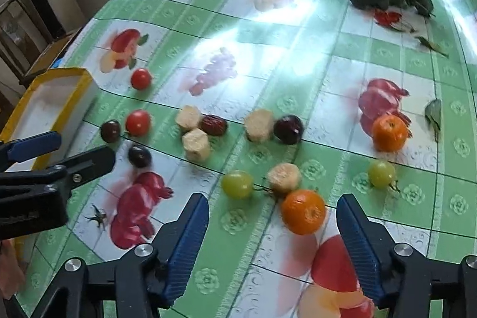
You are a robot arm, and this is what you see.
Query: What's the orange fruit at 302,209's width? I need it in millimetres. A rough figure will do.
Result: 34
Query: I'm about to grab the green grape at 237,182. How wide is it? I need it in millimetres. A rough figure will do.
Result: 28
Query: depth of the orange fruit at 302,209
I need it in millimetres. A rough figure will do.
Result: 185
Query: The red tomato at 137,124 is how far from the camera? I need it in millimetres. A rough figure will do.
Result: 264
Query: Give me the direct distance from the green grape at 237,182 to the orange fruit at 302,209. I need it in millimetres. A rough figure will do.
Result: 60
